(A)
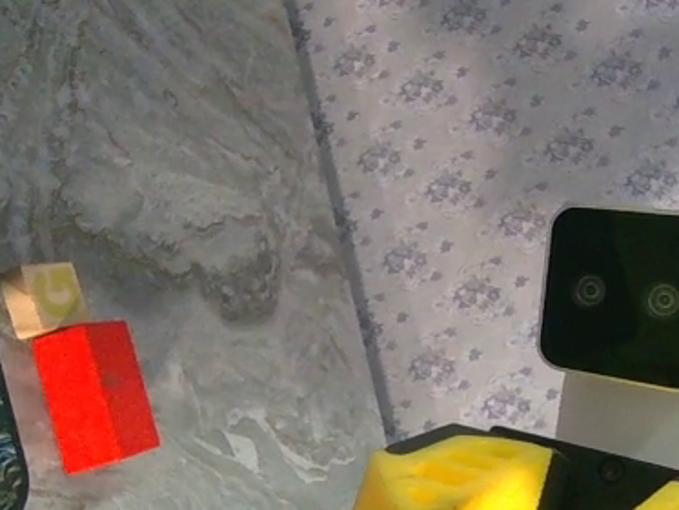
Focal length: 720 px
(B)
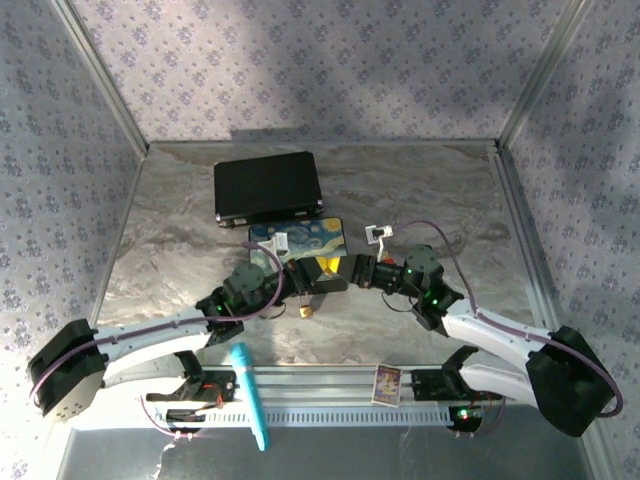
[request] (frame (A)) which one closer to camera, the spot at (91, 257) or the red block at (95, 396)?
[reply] That's the red block at (95, 396).
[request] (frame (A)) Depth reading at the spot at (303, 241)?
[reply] About 61.2 cm.
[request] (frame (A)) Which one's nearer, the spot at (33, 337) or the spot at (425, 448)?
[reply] That would be the spot at (425, 448).
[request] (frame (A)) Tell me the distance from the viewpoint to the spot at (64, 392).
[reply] Somewhere near 31.2 cm.
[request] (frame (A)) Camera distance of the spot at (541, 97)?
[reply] I'd say 72.2 cm.
